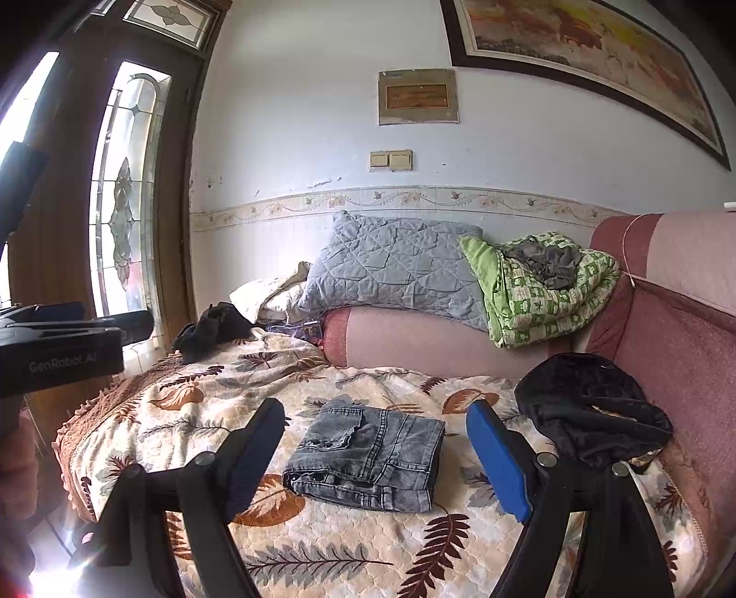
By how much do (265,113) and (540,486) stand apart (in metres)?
1.56

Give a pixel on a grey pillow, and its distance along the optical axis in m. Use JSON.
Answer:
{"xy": [396, 267], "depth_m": 0.833}

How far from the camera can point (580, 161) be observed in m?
0.78

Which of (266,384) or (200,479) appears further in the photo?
(266,384)

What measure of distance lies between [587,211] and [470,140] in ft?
1.81

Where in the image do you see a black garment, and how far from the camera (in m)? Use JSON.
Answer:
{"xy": [594, 410], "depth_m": 0.447}

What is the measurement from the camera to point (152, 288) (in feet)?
3.40

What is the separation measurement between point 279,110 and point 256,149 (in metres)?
0.23

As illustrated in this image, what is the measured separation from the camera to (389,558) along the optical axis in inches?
10.44

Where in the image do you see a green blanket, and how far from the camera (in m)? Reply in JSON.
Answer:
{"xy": [543, 295], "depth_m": 0.641}

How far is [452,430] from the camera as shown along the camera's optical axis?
0.54 meters

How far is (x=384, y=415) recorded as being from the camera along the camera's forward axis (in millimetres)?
495

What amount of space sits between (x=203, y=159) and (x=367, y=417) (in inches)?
62.23

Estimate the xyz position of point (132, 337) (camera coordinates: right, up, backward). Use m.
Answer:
(-0.138, -0.007, -0.118)

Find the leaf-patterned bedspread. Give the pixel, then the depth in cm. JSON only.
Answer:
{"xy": [193, 414], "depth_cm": 52.3}

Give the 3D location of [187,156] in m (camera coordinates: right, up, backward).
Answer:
(-0.970, 0.881, -1.044)

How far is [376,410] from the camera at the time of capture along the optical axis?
0.51m

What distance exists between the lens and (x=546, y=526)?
4.9 cm

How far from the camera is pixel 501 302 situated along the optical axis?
68.0cm

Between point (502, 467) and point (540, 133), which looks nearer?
point (502, 467)

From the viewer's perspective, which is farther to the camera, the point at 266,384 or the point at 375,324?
the point at 375,324
